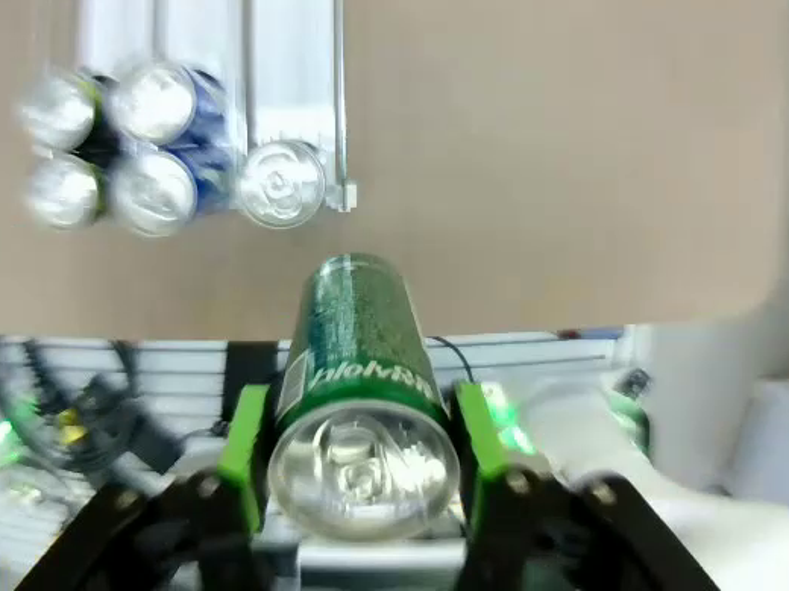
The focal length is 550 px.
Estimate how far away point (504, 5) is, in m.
0.44
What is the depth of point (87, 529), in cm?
8.1
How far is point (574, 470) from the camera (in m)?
0.52
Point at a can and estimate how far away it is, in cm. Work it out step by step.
Position in the image: (281, 182)
Edge pixels: (237, 184), (325, 184)
Size in pixels = 325 - 237 = 88 px
Physical size: about 5.1 cm
Distance = focal length * physical size / size in pixels = 550 * 5.1 / 88 = 31.9 cm
